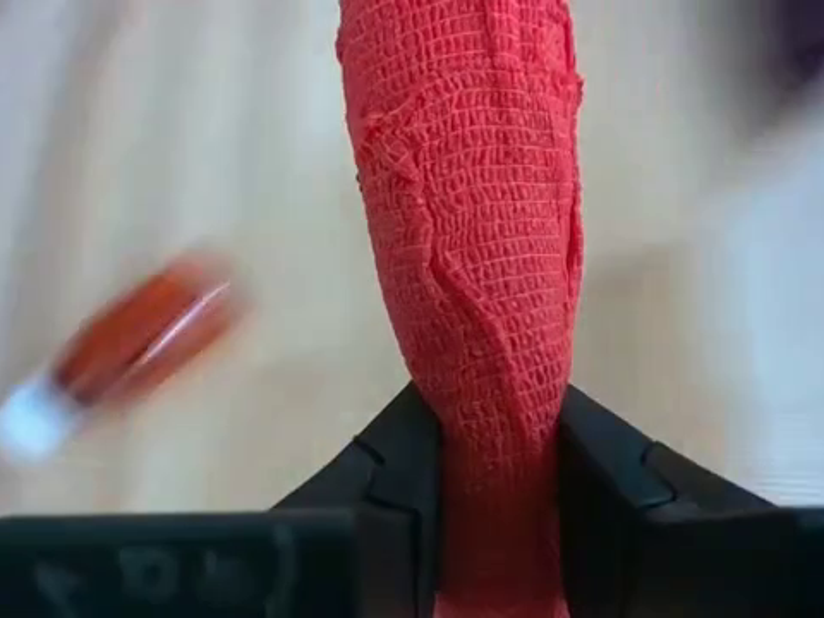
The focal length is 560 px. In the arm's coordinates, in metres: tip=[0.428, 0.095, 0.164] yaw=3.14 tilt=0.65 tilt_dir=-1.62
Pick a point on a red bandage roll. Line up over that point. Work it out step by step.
Red bandage roll: pixel (481, 450)
Going straight down, the gripper lands at: (502, 405)
Offset right in the image ≈ -0.007 m
Offset up in the image ≈ -0.010 m
Image right, in the arm's axes = (cos(yaw), sin(yaw)) = (cos(3.14), sin(3.14)) = (-1.000, 0.002)
Image up, in the arm's axes = (-sin(yaw), cos(yaw)) = (-0.002, -1.000)
Move = offset right × image right + offset up × image up = -0.007 × (-1.000, 0.002) + (-0.010) × (-0.002, -1.000) = (0.007, 0.010) m
Target = tip + move = (0.428, 0.095) + (0.007, 0.010) = (0.435, 0.105) m
Length of the move = √(0.007² + 0.010²) = 0.012 m
Lined up before the move (within 0.02 m)? 0.012 < 0.02, so yes
